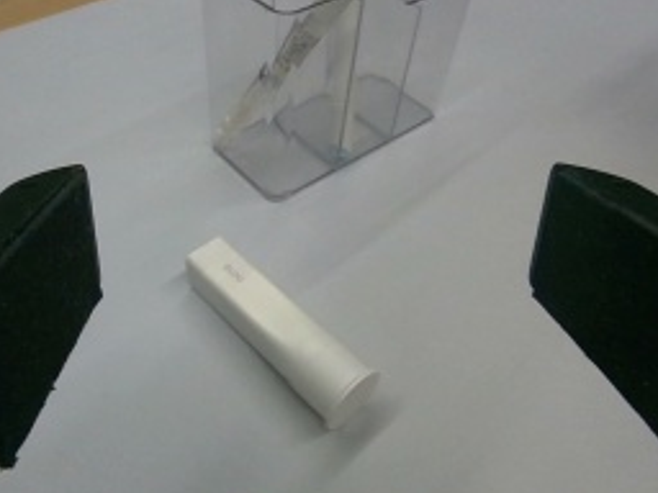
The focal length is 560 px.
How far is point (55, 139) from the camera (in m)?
0.315
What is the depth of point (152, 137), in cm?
32.0
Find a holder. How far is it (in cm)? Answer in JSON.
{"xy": [355, 101], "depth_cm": 27.3}
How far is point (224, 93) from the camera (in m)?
0.273
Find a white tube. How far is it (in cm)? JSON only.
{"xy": [309, 358], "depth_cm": 20.2}
